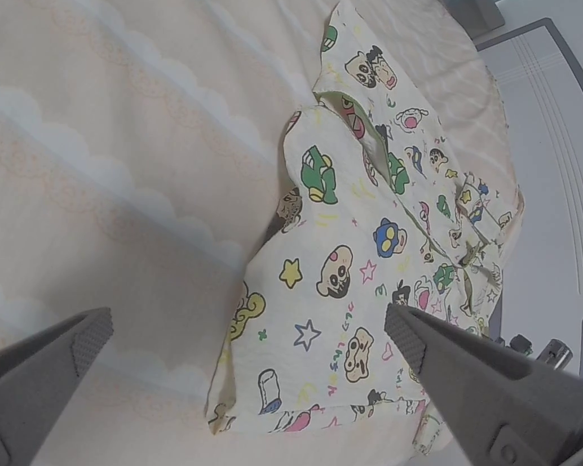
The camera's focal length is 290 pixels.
* **the spot at <50, 177> z-depth:** 0.102 metres
* **camera-to-spot at <251, 229> distance:** 0.185 metres
* **less depth (the spot at <482, 5> vs the spot at <76, 302>):** The spot at <76, 302>
